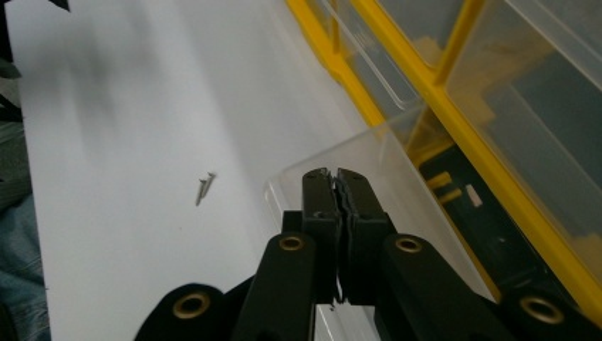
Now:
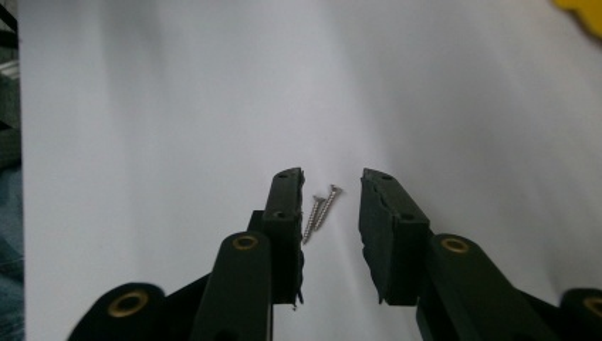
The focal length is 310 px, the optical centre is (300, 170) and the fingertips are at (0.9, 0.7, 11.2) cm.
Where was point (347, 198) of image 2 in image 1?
[217, 179]
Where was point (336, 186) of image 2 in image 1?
[210, 172]
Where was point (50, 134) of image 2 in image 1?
[49, 171]
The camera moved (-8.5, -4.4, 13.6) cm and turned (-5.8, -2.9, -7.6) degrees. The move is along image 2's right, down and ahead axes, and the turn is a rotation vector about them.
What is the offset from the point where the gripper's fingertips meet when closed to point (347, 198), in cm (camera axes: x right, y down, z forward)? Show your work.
Match in image 1: (217, 179)
Lens distortion: small
Corrected for the turn = (217, 179) rotated by (5.8, 2.9, 7.6) degrees = (235, 138)
Shift in x = 235 - 347 = -112 px
Pixels from centre = 235 - 300 = -65 px
Depth = (focal length × move right - pixels from centre × move ahead) / shift = (310 × (-8.5) - (-65) × 13.6) / (-112) = (-2635 - (-884)) / (-112) = -1751 / (-112) = 15.6 cm
Right of the camera = (x - centre x) × depth / focal length = (347 - 300) × 15.6 / 310 = 2.4 cm
Down from the camera = (y - centre y) × depth / focal length = (198 - 170) × 15.6 / 310 = 1.4 cm
From the fingertips = (right, down, depth) - fingertips = (2.4, 1.4, 15.6) - (0.9, 0.7, 11.2) = (1.5, 0.7, 4.4) cm
Is that point where the fingertips would close? no
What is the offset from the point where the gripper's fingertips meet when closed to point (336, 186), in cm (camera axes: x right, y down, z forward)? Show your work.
Match in image 1: (210, 172)
Lens distortion: small
Corrected for the turn = (210, 172) rotated by (5.8, 2.9, 7.6) degrees = (229, 130)
Shift in x = 229 - 336 = -107 px
Pixels from centre = 229 - 300 = -71 px
Depth = (focal length × move right - pixels from centre × move ahead) / shift = (310 × (-8.5) - (-71) × 13.6) / (-107) = (-2635 - (-965.6)) / (-107) = -1669.4 / (-107) = 15.6 cm
Right of the camera = (x - centre x) × depth / focal length = (336 - 300) × 15.6 / 310 = 1.8 cm
Down from the camera = (y - centre y) × depth / focal length = (186 - 170) × 15.6 / 310 = 0.8 cm
From the fingertips = (right, down, depth) - fingertips = (1.8, 0.8, 15.6) - (0.9, 0.7, 11.2) = (0.9, 0.1, 4.4) cm
Is that point where the fingertips would close? no
